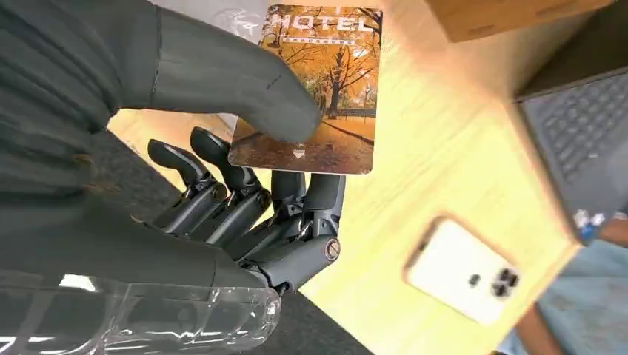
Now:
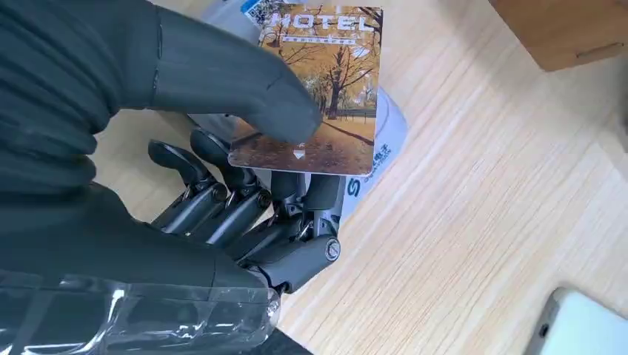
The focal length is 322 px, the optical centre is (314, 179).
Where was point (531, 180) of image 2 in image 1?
[429, 130]
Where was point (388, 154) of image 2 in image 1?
hidden
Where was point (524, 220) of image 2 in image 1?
[420, 160]
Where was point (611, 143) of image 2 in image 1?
[499, 108]
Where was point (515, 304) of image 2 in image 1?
[404, 224]
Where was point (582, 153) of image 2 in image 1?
[474, 113]
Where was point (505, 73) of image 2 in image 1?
[418, 39]
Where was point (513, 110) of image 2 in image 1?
[421, 71]
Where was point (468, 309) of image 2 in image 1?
[366, 223]
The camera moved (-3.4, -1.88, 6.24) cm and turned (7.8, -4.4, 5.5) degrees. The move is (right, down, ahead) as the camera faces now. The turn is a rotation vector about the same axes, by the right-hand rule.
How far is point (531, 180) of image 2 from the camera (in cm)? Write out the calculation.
In image 1: (429, 130)
Lens distortion: small
Corrected for the turn = (429, 130) rotated by (-7.8, 4.4, -5.5) degrees = (453, 161)
Parallax in x = 453 - 531 = -78 px
Pixels from centre = 453 - 314 = 139 px
Depth = (focal length * move right - pixels from centre * move ahead) / parallax = (322 * (-3.4) - 139 * 6.24) / (-78) = (-1094.8 - 867.36) / (-78) = -1962.16 / (-78) = 25.2 cm
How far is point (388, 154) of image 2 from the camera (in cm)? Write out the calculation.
In image 1: hidden, so can't triangulate
Depth by eye: about 17.6 cm
